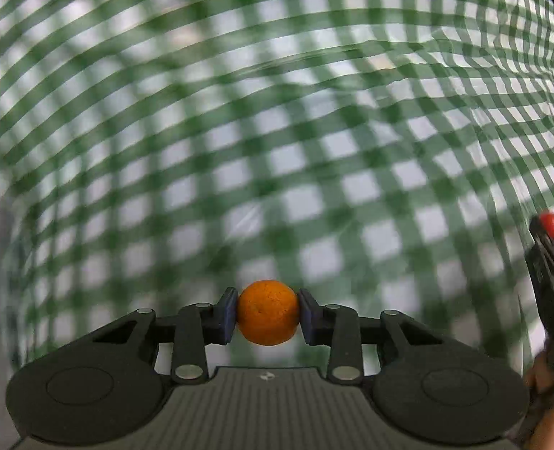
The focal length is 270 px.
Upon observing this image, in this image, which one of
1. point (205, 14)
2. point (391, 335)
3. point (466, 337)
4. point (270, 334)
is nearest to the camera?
point (391, 335)

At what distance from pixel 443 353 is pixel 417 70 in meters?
0.374

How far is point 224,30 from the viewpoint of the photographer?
27.4 centimetres

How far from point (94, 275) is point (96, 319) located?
0.165 feet

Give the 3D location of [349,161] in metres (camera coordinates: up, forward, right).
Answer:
(0.066, 0.266, 0.075)

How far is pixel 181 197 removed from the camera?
0.270m

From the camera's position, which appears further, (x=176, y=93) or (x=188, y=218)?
(x=176, y=93)

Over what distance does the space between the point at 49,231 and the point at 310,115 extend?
0.385m

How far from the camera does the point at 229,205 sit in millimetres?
260

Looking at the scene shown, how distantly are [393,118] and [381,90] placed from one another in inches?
1.78

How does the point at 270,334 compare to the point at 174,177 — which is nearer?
the point at 270,334

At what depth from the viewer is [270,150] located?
0.280 metres

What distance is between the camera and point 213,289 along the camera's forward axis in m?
0.233

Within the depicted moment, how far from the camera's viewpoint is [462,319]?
0.196 metres

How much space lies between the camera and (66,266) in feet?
0.818

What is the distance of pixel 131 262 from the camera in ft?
0.815

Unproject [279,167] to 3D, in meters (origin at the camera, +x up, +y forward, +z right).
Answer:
(0.059, 0.271, 0.002)

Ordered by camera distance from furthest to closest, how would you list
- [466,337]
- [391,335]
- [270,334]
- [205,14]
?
[205,14] → [466,337] → [270,334] → [391,335]

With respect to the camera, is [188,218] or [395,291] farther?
[188,218]

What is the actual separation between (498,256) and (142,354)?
1.024 feet

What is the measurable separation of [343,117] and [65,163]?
39.7 cm

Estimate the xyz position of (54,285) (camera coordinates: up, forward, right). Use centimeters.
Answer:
(-7.5, 24.1, -27.6)

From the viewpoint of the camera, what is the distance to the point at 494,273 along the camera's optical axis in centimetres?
20.5
